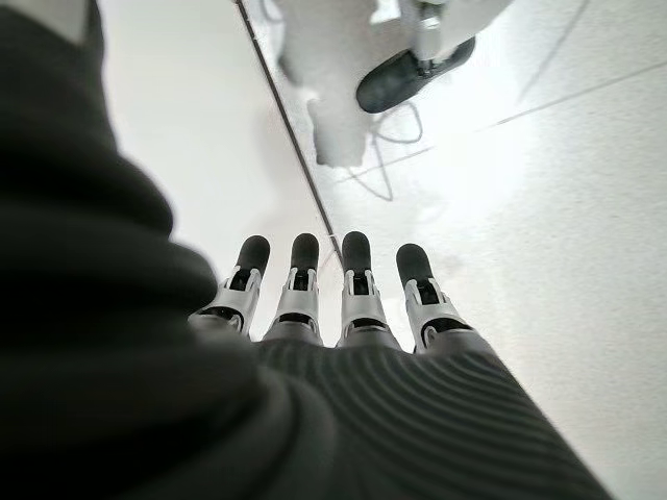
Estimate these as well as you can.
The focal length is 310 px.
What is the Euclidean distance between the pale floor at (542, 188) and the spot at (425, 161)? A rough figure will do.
17 centimeters
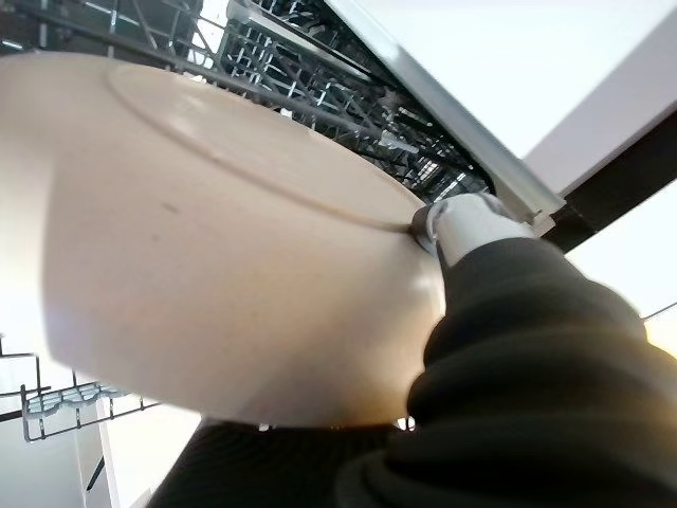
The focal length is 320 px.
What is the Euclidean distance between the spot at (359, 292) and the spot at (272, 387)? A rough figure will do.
3 centimeters
